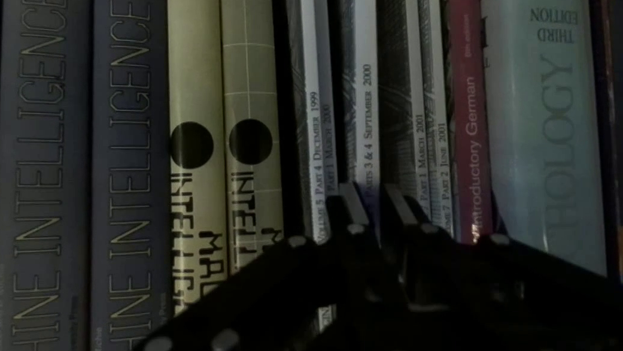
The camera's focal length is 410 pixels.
How far back from the lens is the point at x=191, y=197? Round it. Answer: Looks like 20 centimeters.
How far does the camera sit from the point at x=173, y=162? Round it. Answer: 20 centimeters from the camera.
Estimate depth: the slim white-spined journal @ x=365, y=67. Round it. Answer: 16 centimeters from the camera.
Tell me how far into the scene the point at x=583, y=64 sits, measured from the camera. Round it. Answer: The depth is 18 centimeters.
depth from camera for the point at x=498, y=203
Round it. Answer: 18 centimeters from the camera.
What's the z-distance of the point at x=85, y=255 from the camera? Round it. Answer: It's roughly 19 centimeters from the lens.
